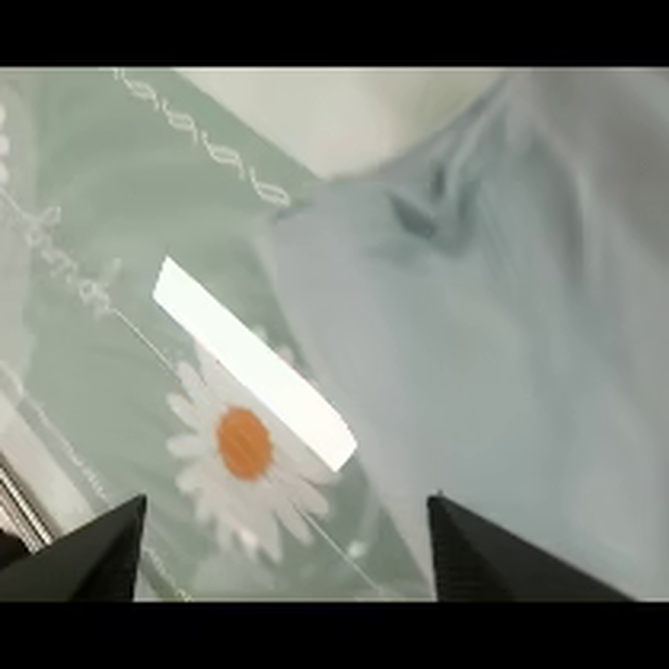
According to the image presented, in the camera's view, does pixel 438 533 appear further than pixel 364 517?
No

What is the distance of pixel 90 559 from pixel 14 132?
0.403 m

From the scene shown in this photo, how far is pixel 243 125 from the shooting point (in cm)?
34.4

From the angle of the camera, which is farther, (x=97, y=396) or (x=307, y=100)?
(x=97, y=396)

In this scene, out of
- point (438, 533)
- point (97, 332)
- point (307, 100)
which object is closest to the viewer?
point (438, 533)

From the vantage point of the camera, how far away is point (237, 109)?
34.5cm

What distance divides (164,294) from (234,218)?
70 millimetres

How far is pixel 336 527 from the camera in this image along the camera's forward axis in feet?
1.120

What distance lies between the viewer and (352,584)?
34.0 cm

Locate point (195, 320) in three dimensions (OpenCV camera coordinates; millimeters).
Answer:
(-73, -8, 383)

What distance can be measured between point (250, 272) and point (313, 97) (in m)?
0.086

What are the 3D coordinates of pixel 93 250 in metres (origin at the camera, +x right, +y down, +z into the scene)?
(-0.145, -0.051, 0.434)

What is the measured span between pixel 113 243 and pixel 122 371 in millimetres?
76

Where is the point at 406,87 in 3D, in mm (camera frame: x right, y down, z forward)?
(27, -95, 290)

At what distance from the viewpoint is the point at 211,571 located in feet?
1.339

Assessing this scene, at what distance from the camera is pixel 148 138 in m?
0.387

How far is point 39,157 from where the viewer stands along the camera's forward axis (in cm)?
45.7

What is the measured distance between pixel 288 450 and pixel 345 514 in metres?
0.042

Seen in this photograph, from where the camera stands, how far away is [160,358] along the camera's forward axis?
1.338 feet

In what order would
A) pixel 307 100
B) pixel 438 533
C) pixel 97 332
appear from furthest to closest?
pixel 97 332 > pixel 307 100 > pixel 438 533

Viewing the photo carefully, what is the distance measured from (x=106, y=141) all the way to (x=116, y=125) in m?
0.012

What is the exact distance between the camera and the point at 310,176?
12.74 inches

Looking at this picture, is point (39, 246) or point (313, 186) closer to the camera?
point (313, 186)
